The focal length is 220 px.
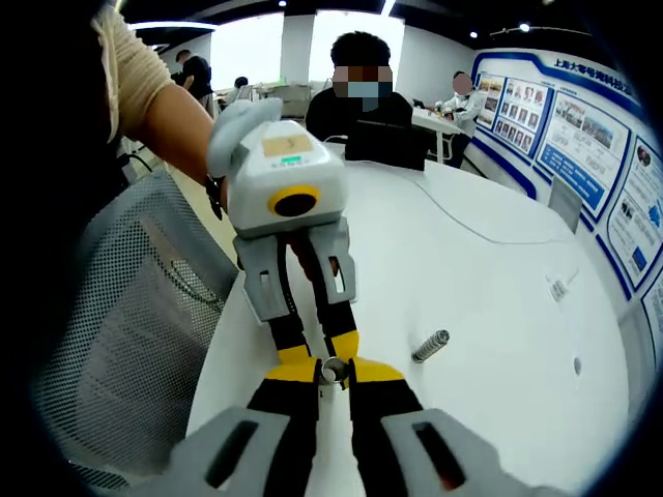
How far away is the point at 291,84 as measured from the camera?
3.174 metres

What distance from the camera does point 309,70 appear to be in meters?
2.971

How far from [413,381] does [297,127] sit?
0.239 meters

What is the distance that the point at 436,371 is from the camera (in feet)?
0.638

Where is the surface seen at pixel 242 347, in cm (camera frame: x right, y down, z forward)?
(-9.5, 9.4, 19.7)

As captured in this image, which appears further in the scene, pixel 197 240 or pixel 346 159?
pixel 346 159

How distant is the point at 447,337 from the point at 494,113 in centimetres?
386.2

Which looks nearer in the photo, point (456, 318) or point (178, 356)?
point (178, 356)

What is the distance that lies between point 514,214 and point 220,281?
731 millimetres

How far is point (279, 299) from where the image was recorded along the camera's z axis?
142 mm

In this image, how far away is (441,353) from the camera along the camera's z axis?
0.686 ft

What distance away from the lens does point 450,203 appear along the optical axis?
0.446 m

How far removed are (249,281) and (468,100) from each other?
2.646 meters

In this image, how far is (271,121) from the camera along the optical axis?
0.362 feet

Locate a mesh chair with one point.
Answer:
(135, 342)

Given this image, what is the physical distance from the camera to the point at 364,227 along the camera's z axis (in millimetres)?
349

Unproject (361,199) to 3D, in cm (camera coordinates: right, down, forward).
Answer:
(4.9, -10.9, 40.7)

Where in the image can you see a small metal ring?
(332,370)

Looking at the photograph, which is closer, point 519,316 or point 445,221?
point 519,316
